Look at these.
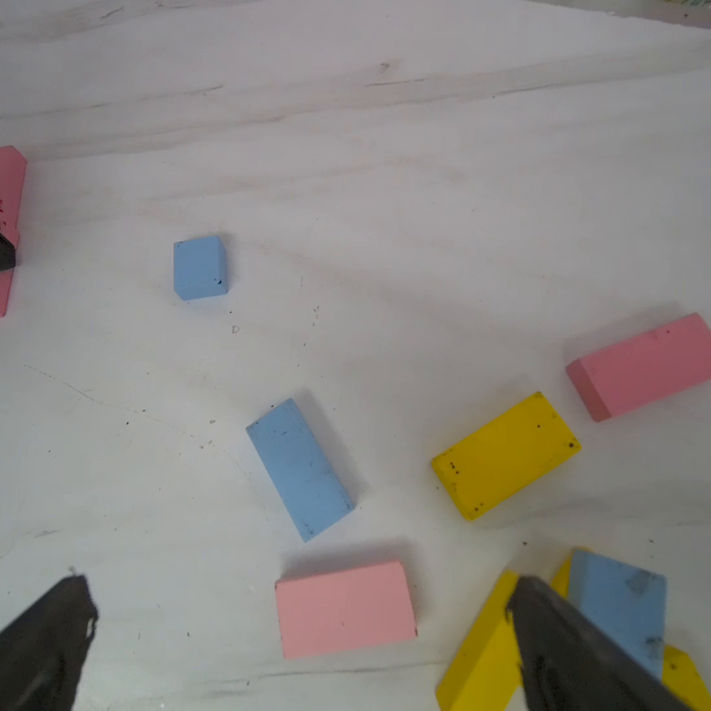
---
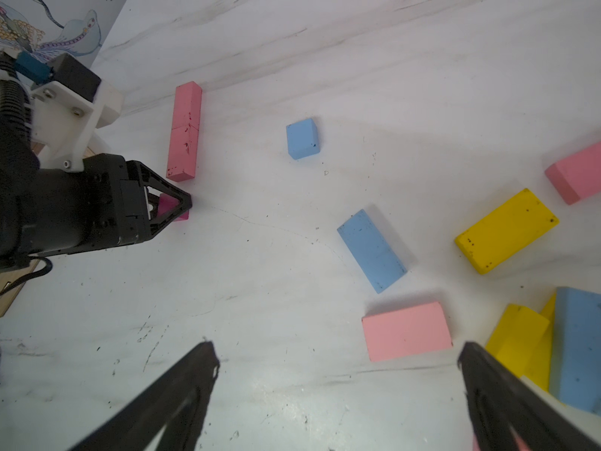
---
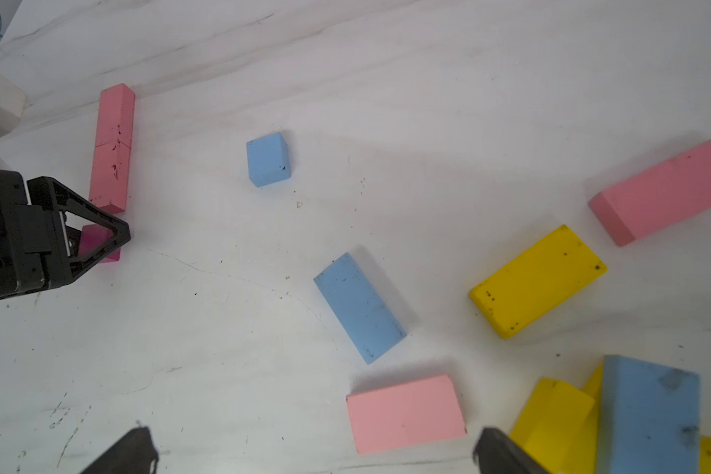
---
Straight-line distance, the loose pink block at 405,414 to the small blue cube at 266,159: 0.186 m.
